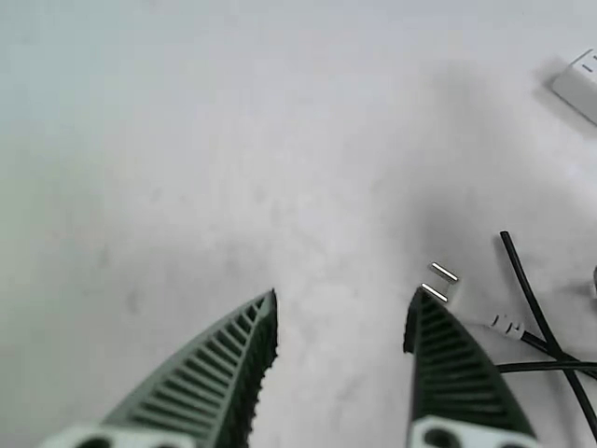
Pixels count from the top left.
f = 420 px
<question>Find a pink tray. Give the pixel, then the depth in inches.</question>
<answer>I can't see the pink tray here.</answer>
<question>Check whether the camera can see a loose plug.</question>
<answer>Yes</answer>
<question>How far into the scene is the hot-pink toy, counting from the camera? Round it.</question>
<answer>I can't see the hot-pink toy here.</answer>
